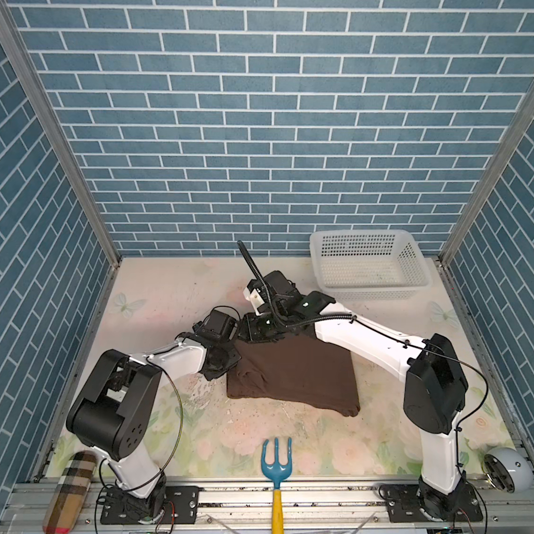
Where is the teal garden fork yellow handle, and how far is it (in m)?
(277, 471), 0.798 m
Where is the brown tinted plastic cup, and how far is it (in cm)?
(69, 496), 73.4 cm
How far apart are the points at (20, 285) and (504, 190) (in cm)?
126.8
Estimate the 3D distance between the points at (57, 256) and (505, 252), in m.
1.23
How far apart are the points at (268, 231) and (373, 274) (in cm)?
39.0
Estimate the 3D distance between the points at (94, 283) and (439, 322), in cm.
111.6
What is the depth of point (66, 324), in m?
0.98
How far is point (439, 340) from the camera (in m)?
0.53
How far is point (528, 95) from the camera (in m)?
0.85
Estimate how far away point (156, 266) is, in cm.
122.4
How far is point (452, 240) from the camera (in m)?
1.19
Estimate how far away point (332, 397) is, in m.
0.89
